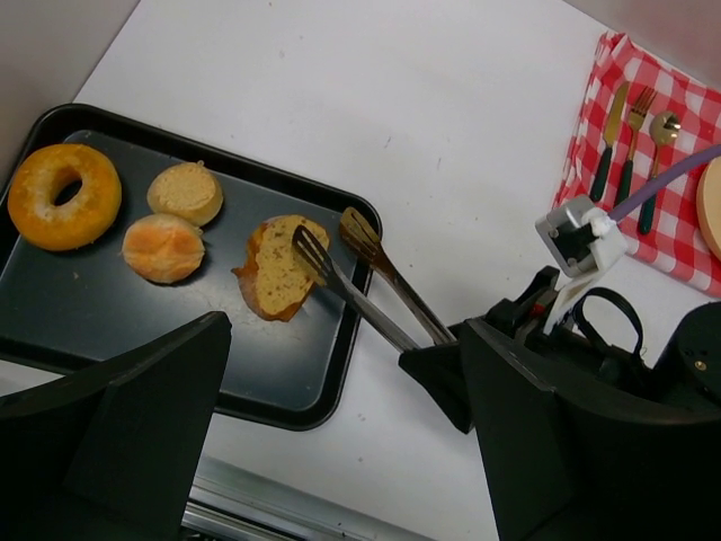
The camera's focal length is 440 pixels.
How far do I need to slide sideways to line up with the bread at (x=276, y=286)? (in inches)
2.9 to the left

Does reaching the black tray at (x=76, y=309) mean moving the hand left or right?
left

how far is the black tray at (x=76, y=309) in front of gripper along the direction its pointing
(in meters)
0.145

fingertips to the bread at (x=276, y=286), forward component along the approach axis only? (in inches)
6.9

